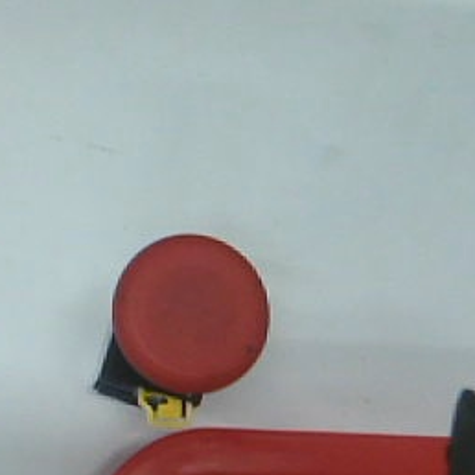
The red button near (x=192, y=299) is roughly 0.038 meters across.
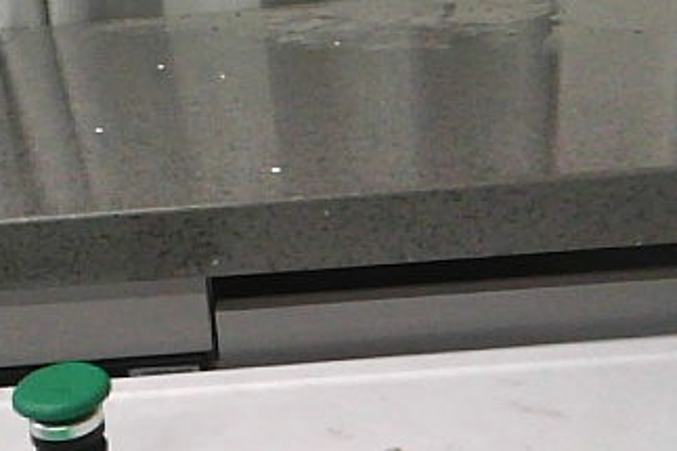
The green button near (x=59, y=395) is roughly 0.035 meters across.
